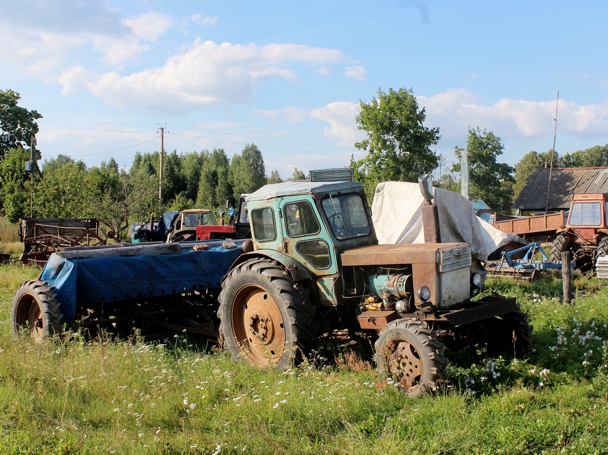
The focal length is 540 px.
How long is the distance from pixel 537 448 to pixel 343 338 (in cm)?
268

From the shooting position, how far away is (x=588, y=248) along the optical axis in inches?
563

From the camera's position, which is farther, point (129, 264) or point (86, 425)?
point (129, 264)

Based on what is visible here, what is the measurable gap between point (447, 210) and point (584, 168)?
100 feet

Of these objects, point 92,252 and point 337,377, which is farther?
point 92,252

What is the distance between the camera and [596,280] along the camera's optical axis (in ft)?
39.6

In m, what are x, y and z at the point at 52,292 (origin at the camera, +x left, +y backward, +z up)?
(3.24, -7.00, -0.83)

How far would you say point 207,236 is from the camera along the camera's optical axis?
16333 mm

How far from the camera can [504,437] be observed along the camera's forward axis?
422 cm

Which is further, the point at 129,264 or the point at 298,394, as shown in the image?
the point at 129,264

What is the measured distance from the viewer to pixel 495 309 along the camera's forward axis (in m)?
5.75

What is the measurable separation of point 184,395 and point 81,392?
103cm

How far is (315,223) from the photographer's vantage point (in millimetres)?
6183

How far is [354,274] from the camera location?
20.1ft

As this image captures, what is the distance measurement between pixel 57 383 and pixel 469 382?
4.05 m

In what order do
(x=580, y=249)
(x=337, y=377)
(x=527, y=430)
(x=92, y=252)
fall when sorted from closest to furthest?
(x=527, y=430), (x=337, y=377), (x=92, y=252), (x=580, y=249)

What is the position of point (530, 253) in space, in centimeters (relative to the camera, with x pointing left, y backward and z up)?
(-635, -1521, -74)

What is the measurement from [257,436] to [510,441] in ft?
6.43

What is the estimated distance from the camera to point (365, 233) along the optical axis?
6.52m

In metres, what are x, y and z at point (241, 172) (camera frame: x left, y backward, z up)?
(6.00, -52.48, 5.31)

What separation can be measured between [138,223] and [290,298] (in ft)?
73.2

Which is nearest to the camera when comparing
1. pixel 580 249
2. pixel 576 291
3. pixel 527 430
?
pixel 527 430

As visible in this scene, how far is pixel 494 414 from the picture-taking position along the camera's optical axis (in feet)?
15.3
